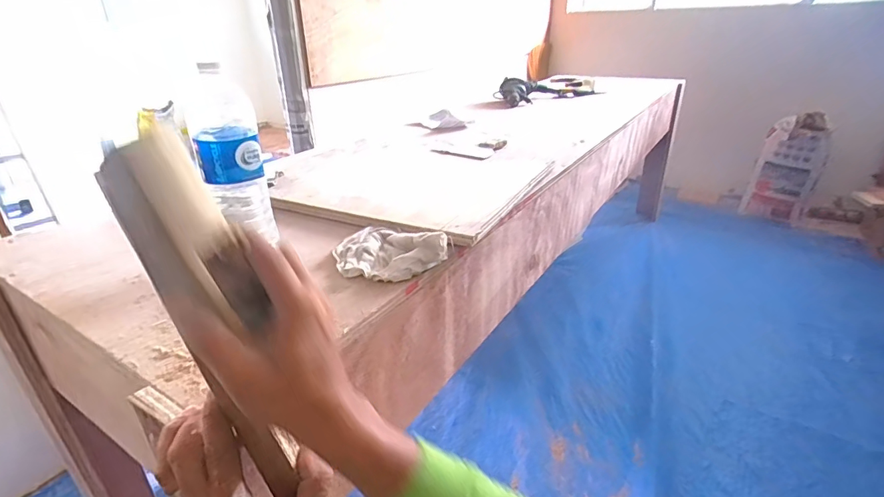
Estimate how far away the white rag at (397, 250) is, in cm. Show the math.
Opposite edges: (332, 250), (446, 259)
Real size ≈ 15.2 cm
Size in pixels = sqrt((446 - 332)^2 + (259 - 250)^2) = 114 px
Focal length ≈ 460 px
Distance from the camera = focal length * real size / size in pixels = 460 * 15.2 / 114 = 61.3 cm
